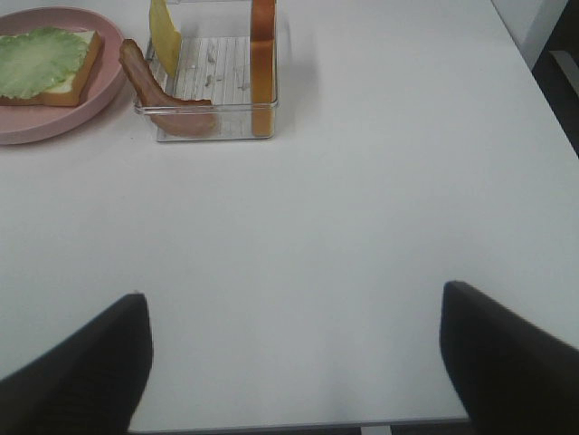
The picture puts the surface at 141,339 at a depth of 11.2 centimetres.
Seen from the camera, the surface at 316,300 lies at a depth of 35.7 centimetres.
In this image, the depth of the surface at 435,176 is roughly 42.9 centimetres.
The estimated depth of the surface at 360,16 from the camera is 57.8 centimetres.
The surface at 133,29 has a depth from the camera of 56.5 centimetres.
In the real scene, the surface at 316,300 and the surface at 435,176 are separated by 17.1 centimetres, point to point.
